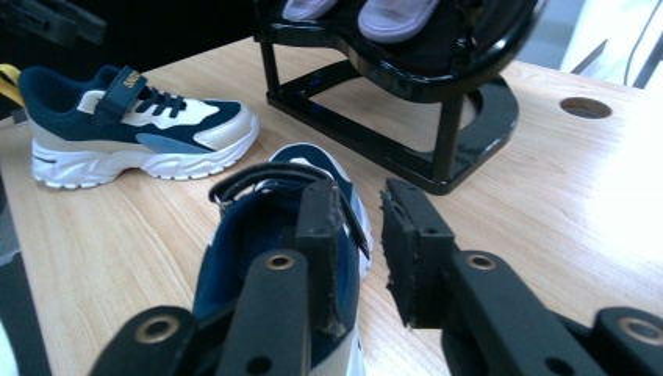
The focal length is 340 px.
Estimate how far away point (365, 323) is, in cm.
21.0
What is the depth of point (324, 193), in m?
0.099
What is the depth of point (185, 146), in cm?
31.5
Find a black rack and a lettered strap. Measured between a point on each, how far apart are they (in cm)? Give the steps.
Black rack: pixel (440, 68), depth ≈ 23.2 cm
Lettered strap: pixel (122, 91), depth ≈ 28.8 cm
Gap in the image plane ≈ 25.3 cm
Depth gap = 28.8 − 23.2 = 5.6 cm
Total distance = √(gap in the image plane² + depth gap²) = √(25.3² + 5.6²) = 25.9 cm
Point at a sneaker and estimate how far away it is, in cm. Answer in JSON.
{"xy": [111, 126], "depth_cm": 29.7}
